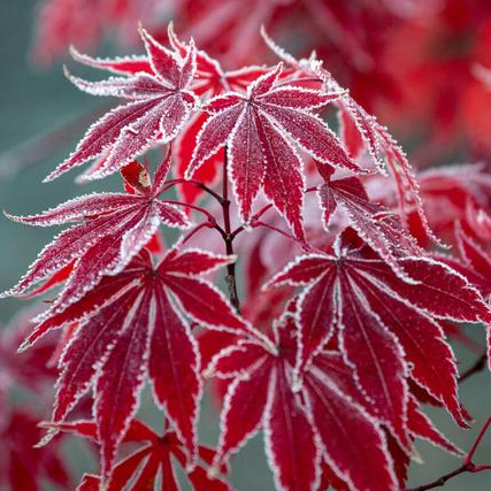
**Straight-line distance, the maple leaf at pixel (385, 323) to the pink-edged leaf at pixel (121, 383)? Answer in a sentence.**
It's about 68 mm.

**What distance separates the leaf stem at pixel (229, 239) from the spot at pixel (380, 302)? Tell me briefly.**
About 45 mm apart.

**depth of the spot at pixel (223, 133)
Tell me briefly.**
Roughly 267 mm from the viewpoint.

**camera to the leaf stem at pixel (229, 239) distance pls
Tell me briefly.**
About 280 mm from the camera.

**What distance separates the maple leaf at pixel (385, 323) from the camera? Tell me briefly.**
Looks like 261 mm.

